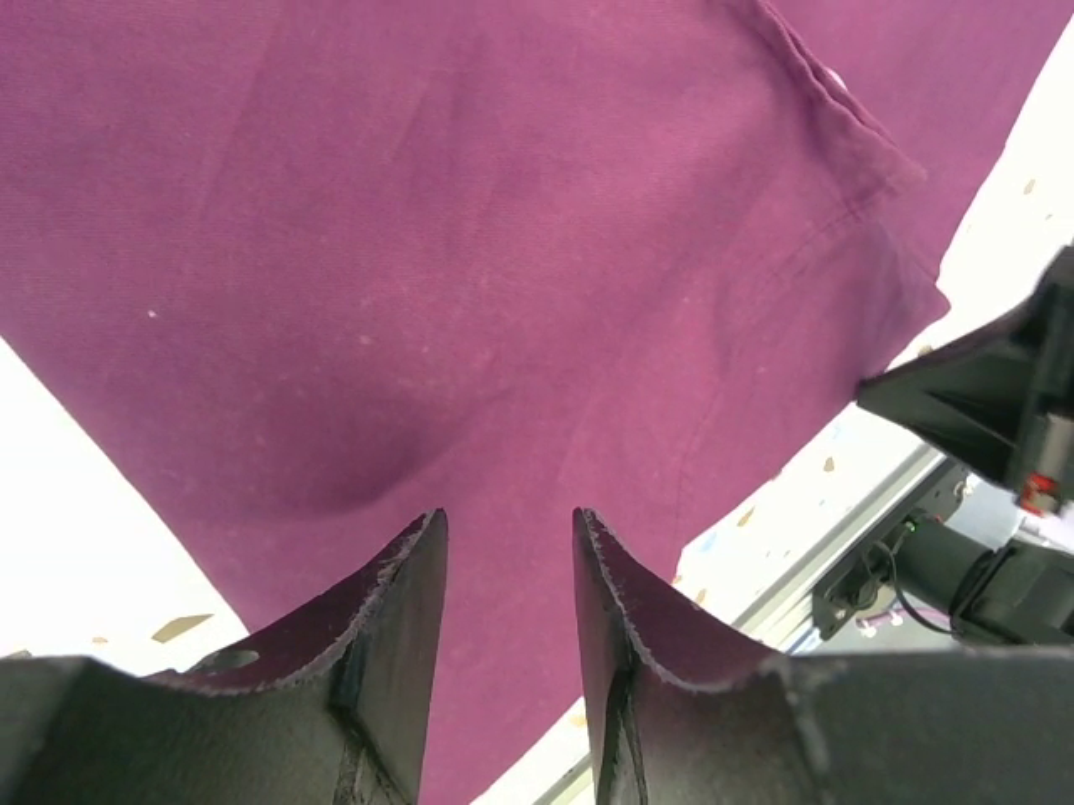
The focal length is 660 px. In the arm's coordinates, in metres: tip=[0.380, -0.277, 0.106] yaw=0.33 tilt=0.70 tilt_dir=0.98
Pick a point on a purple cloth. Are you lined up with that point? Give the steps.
Purple cloth: pixel (356, 267)
Going straight down, the gripper lands at: (367, 382)
Gap right in the picture: about -0.013 m
Gap up in the picture: about 0.048 m
Picture right, in the arm's axes = (cos(yaw), sin(yaw)) = (cos(0.33), sin(0.33)) = (0.946, 0.324)
Picture up, in the arm's axes = (-sin(yaw), cos(yaw)) = (-0.324, 0.946)
Move = gap right * picture right + gap up * picture up = -0.013 * (0.946, 0.324) + 0.048 * (-0.324, 0.946) = (-0.028, 0.041) m
New position = tip + move = (0.380, -0.277) + (-0.028, 0.041) = (0.352, -0.236) m
Length of the move = sqrt((-0.028)^2 + 0.041^2) = 0.050 m
Lined up (within 0.02 m)? 0.050 >= 0.02, so no
